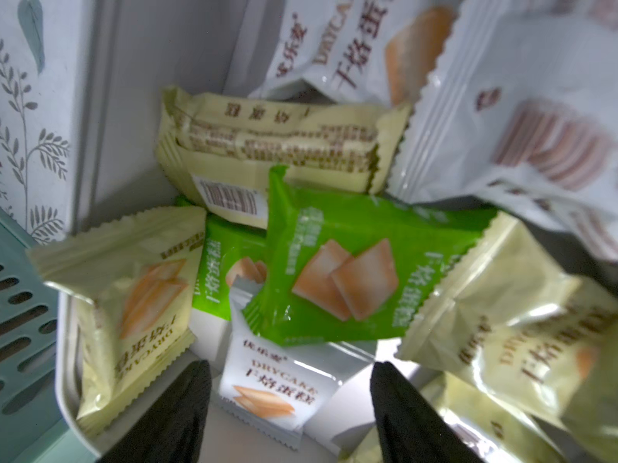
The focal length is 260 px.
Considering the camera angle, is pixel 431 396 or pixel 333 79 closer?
pixel 333 79

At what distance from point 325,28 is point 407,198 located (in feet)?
0.159

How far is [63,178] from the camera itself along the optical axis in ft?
0.471

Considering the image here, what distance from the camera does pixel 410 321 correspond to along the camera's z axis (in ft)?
0.295

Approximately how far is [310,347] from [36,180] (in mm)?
191

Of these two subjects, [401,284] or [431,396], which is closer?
[401,284]

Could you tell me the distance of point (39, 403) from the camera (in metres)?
0.116

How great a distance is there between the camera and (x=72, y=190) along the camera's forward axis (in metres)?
0.065

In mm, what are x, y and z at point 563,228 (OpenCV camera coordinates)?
(65, -1, 71)

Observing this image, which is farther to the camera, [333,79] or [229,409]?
[229,409]

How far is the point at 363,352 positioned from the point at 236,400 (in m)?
0.074

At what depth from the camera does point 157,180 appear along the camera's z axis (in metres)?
0.091

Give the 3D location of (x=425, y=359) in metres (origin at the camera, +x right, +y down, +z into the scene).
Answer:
(0.040, 0.041, 0.093)

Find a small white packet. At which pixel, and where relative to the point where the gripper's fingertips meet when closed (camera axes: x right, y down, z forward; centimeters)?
(274, 384), offset (-0.9, 0.8, 0.8)

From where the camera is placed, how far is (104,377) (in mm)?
89

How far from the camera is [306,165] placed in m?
0.070

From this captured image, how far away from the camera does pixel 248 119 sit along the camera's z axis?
0.074 metres

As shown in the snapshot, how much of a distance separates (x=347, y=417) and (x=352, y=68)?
0.462 feet
